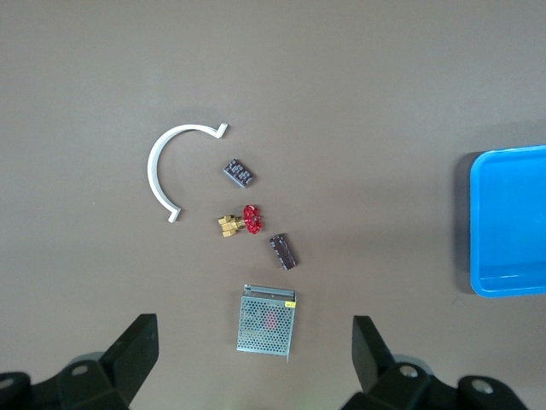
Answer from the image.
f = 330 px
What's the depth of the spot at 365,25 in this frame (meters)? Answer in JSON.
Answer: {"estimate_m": 0.551}
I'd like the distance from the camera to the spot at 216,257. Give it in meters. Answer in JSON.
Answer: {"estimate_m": 0.625}
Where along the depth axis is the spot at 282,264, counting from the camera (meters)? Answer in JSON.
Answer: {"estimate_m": 0.598}
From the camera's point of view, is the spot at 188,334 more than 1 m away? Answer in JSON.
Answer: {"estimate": false}
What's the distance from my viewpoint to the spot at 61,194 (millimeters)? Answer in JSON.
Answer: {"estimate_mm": 611}
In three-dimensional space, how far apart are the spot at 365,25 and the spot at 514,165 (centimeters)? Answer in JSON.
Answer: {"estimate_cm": 35.8}
